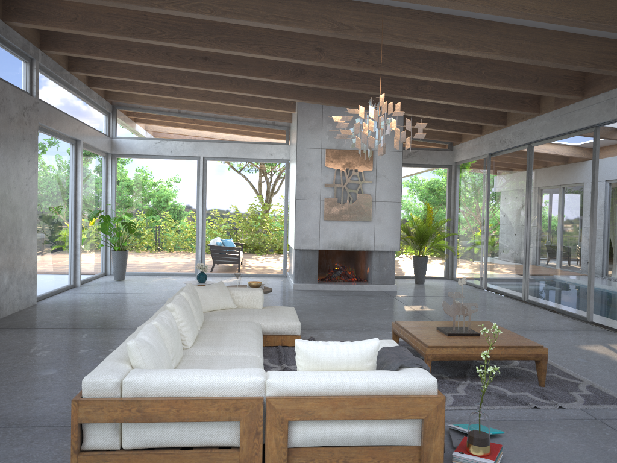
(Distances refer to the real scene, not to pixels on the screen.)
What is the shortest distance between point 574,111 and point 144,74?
6.87 m

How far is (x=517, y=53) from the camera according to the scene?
6138 millimetres

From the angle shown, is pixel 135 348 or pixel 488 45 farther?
pixel 488 45

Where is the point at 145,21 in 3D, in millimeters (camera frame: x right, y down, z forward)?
(-2096, -2701, 6873)

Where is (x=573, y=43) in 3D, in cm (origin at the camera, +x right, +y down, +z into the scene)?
(307, -218, 620)

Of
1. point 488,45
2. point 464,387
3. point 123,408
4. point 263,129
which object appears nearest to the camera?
point 123,408

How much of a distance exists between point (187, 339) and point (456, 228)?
9258mm

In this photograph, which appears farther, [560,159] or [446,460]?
[560,159]

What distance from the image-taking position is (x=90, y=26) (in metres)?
6.81

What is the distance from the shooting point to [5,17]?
22.0 ft

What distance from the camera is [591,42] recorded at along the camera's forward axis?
20.4 ft

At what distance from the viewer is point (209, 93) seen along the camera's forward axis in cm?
1034

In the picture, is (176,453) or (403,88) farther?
(403,88)

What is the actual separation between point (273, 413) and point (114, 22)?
588 centimetres

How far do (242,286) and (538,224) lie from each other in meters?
5.11

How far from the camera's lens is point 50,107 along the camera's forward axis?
827cm

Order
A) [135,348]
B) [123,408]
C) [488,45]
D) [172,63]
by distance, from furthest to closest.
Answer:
[172,63]
[488,45]
[135,348]
[123,408]

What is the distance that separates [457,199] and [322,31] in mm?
7381

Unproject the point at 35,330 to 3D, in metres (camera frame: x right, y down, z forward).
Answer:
(-3.14, 1.14, 6.15)

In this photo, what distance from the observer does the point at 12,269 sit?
7.12 m

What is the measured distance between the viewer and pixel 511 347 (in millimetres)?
4437

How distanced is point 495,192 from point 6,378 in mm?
8960

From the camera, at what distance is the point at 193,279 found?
11376 millimetres
